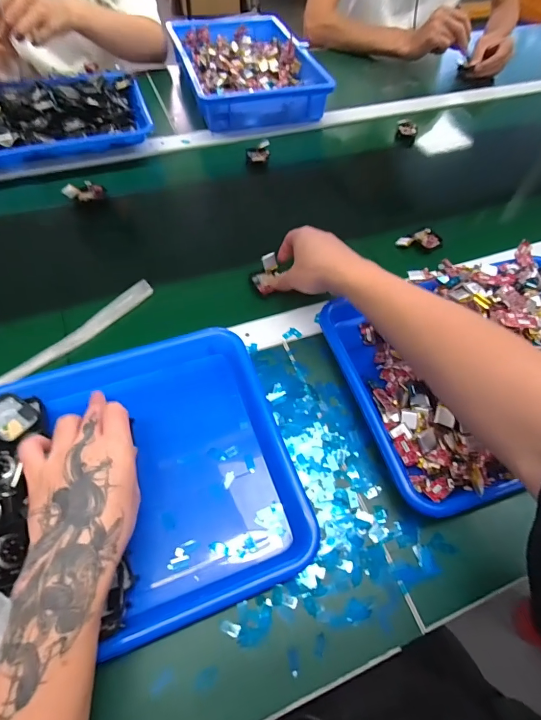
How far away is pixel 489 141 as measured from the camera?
1.151m

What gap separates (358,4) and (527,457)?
1170mm

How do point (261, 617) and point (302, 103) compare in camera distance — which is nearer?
point (261, 617)

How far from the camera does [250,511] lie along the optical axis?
1.149 feet

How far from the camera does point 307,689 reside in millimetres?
288

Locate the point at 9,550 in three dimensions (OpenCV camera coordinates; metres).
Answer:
(-0.196, 0.143, 0.289)

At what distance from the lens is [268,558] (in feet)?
1.076

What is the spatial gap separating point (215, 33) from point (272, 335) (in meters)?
0.772

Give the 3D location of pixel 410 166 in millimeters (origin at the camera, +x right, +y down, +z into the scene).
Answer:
(504, -694, 1379)

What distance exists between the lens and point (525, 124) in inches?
41.16

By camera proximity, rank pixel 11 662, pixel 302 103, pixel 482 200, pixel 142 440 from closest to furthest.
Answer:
pixel 11 662
pixel 142 440
pixel 302 103
pixel 482 200

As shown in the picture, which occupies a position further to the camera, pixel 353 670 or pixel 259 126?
pixel 259 126

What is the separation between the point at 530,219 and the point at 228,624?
1.404m

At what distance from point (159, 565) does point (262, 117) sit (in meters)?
0.704

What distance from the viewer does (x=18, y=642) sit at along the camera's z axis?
0.228 metres

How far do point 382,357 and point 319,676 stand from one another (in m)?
0.290

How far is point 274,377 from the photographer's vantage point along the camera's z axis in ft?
1.395

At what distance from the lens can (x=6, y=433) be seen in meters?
0.353

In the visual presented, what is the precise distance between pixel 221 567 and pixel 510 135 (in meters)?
1.337

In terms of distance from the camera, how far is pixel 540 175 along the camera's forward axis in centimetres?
110.4

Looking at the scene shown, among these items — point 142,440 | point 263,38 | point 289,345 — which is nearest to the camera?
point 142,440

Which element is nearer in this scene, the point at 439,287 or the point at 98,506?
the point at 98,506

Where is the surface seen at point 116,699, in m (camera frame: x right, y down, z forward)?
(-0.111, 0.244, 0.277)
